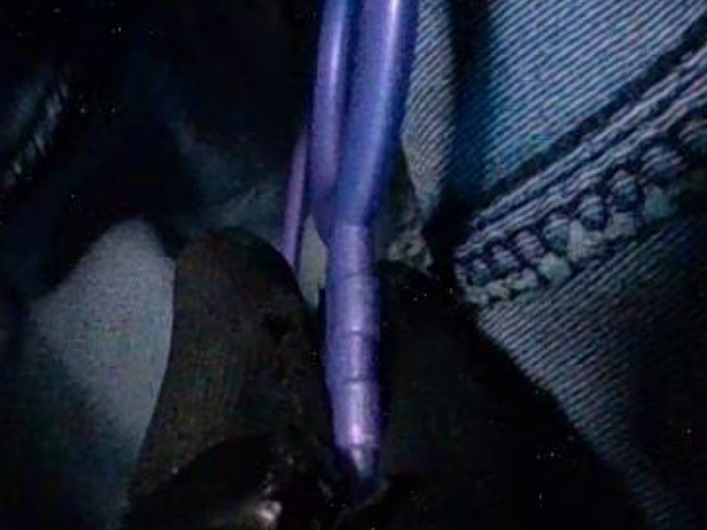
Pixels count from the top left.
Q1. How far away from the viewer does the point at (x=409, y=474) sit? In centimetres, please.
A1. Approx. 6.3cm

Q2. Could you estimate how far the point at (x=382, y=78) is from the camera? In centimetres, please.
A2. Approx. 7.7cm

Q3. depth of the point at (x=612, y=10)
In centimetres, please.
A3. Approx. 8.3cm

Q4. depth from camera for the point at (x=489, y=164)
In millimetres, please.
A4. Approx. 96mm

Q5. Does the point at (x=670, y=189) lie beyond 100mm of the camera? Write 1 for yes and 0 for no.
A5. 0

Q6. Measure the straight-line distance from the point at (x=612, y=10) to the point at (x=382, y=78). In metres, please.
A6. Approx. 0.026m

